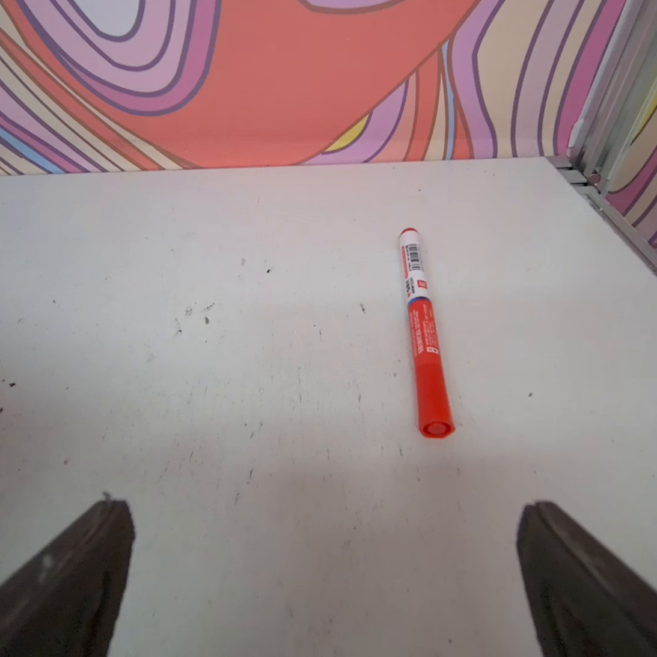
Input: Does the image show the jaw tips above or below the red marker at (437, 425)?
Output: The jaw tips appear below the red marker at (437, 425) in the image.
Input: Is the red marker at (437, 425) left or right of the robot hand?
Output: Right, I think.
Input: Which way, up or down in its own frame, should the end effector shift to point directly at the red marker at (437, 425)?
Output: You'd move down.
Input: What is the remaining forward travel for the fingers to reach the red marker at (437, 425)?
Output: 8.3 centimetres ahead.
